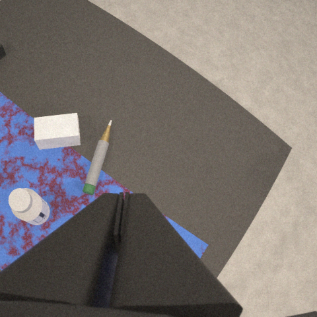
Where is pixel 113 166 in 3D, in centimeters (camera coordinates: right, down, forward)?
(-7.4, 1.3, 47.2)

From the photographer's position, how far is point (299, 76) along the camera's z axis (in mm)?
1777

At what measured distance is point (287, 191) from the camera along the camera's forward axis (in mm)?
1465

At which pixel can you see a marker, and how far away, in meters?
(97, 162), 0.450 meters

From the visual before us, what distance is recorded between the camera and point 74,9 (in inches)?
22.45

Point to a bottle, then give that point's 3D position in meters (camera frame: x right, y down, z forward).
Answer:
(28, 206), at (-0.163, 0.060, 0.333)

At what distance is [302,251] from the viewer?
1.369 meters

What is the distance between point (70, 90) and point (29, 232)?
260 mm

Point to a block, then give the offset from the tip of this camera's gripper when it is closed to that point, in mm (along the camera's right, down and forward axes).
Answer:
(57, 131), offset (-148, -57, 338)

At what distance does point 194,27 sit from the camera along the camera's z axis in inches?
68.10

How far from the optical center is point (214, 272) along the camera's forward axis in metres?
0.444

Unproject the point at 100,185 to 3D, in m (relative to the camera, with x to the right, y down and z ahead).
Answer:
(-0.095, 0.044, 0.457)

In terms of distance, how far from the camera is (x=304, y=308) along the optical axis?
126.4 cm

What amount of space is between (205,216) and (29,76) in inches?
16.36

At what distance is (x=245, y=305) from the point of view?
1.227m
